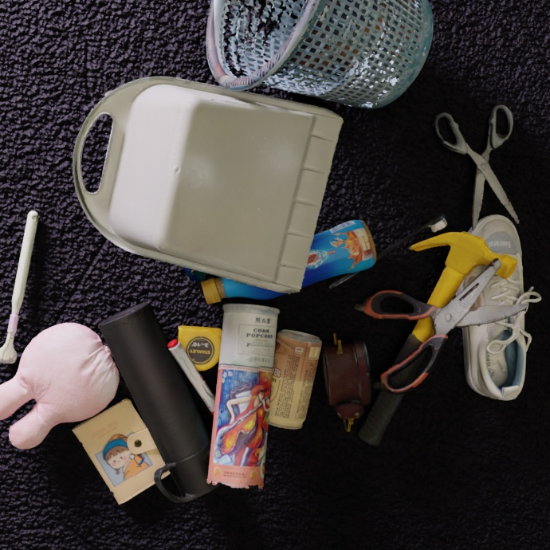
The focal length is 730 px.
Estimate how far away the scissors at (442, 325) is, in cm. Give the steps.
Edges: (389, 392), (521, 300)
Physical size parallel to the image plane ≈ 19.9 cm
Size in the image = √((521 - 389)² + (392 - 300)²) = 161 px
Distance = focal length × physical size / size in the image = 730 × 19.9 / 161 = 90.2 cm
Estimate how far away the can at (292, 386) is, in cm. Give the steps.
Edges: (300, 331), (286, 429)
Physical size parallel to the image plane ≈ 12.5 cm
Size in the image = √((300 - 286)² + (429 - 331)²) = 99 px
Distance = focal length × physical size / size in the image = 730 × 12.5 / 99 = 92.2 cm
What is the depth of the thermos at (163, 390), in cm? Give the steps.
Edges: (127, 308), (196, 499)
Physical size parallel to the image plane ≈ 24.9 cm
Size in the image = √((196 - 127)² + (499 - 308)²) = 203 px
Distance = focal length × physical size / size in the image = 730 × 24.9 / 203 = 89.5 cm
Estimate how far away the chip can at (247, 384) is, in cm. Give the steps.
Edges: (252, 304), (234, 488)
Physical size parallel to the image plane ≈ 22.4 cm
Size in the image = √((252 - 234)² + (488 - 304)²) = 185 px
Distance = focal length × physical size / size in the image = 730 × 22.4 / 185 = 88.4 cm
